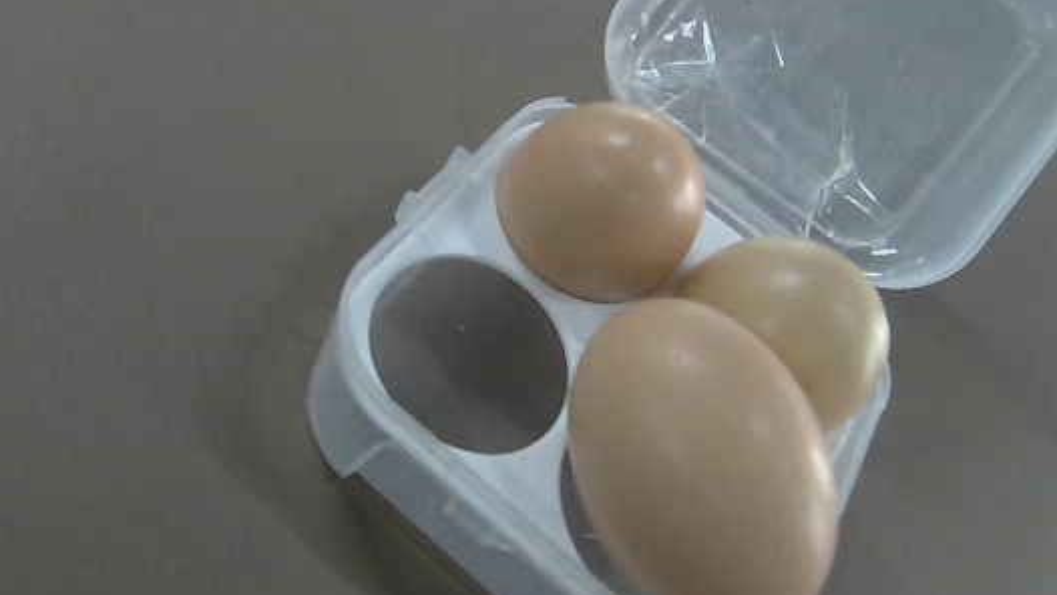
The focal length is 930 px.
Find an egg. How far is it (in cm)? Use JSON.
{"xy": [704, 477], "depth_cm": 14.4}
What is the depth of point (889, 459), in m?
0.242
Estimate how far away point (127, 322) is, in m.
0.196
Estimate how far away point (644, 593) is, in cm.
15.4
